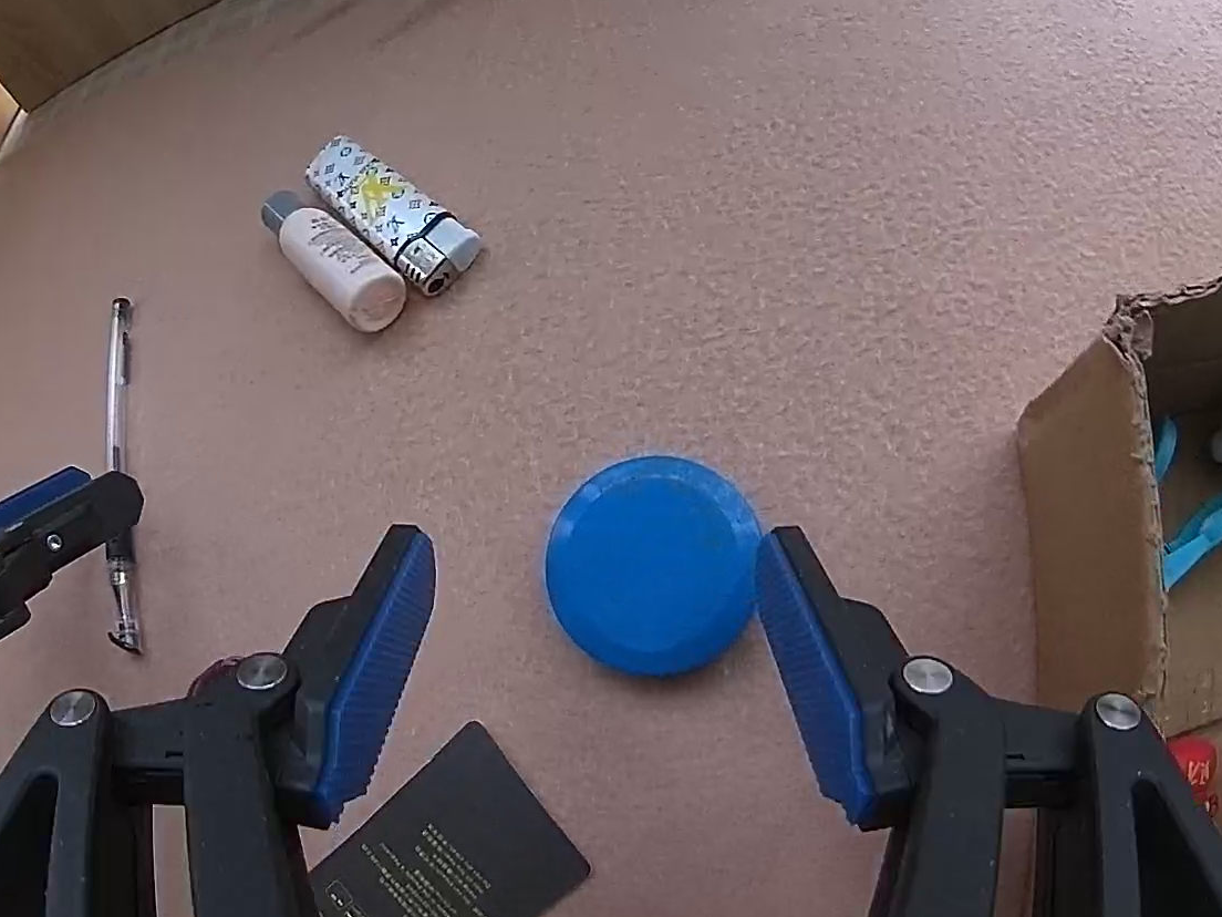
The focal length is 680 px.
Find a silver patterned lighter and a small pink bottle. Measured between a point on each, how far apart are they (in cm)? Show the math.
Silver patterned lighter: at (413, 232), depth ~ 19.6 cm
Small pink bottle: at (340, 267), depth ~ 18.8 cm
Gap across the image ~ 2.3 cm
Depth gap = 19.6 - 18.8 = 0.8 cm
Total distance = sqrt(gap across the image**2 + depth gap**2) = sqrt(2.3**2 + 0.8**2) = 2.4 cm
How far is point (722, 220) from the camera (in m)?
0.181
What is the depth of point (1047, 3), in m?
0.176
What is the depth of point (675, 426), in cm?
16.5
